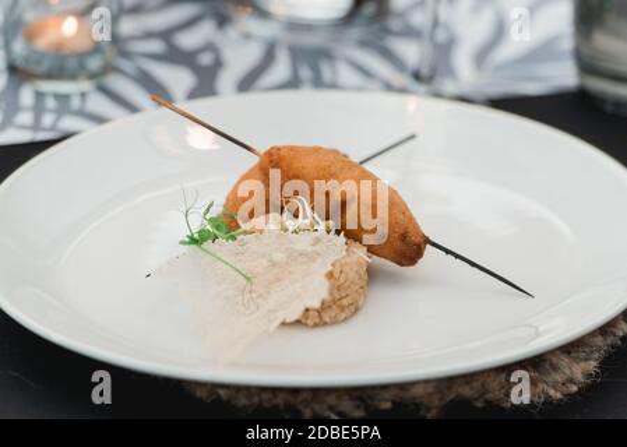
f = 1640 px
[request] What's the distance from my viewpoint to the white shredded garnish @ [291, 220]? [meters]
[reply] 0.69
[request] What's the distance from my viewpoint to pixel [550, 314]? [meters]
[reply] 0.65
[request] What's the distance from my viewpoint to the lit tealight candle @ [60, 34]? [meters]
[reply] 0.92
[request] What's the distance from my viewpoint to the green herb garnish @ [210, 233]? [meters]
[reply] 0.68
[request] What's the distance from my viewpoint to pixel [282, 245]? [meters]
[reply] 0.66
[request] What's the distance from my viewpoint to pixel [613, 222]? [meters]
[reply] 0.72
